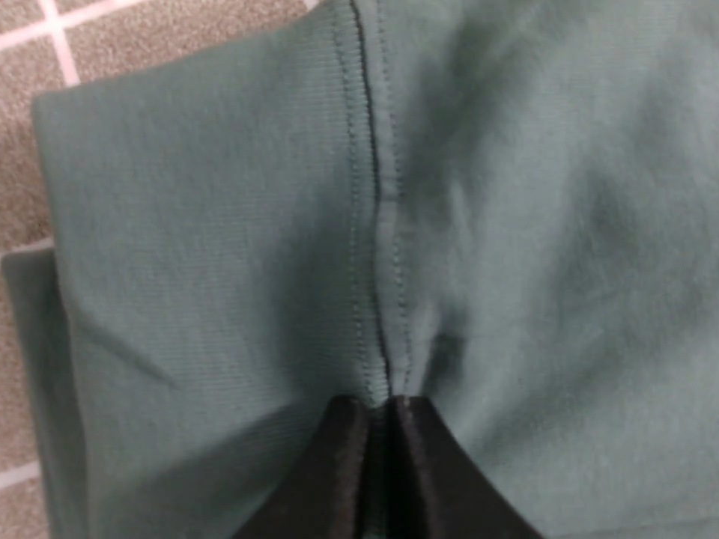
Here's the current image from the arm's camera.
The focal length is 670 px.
1. Camera-to-ribbed cuff at (197, 224) range? Use a full sentence.
The distance from the camera to the ribbed cuff at (197, 224) is 0.114 m.
2. Length of the straight line joining the ribbed cuff at (197, 224) and the spot at pixel (35, 103)? Use a full sentence.
Between the ribbed cuff at (197, 224) and the spot at pixel (35, 103), the distance is 0.033 m.
3. What's the distance to the spot at pixel (20, 196) from the camera position? Use a full sentence.
The distance between the camera and the spot at pixel (20, 196) comes out to 0.126 m.
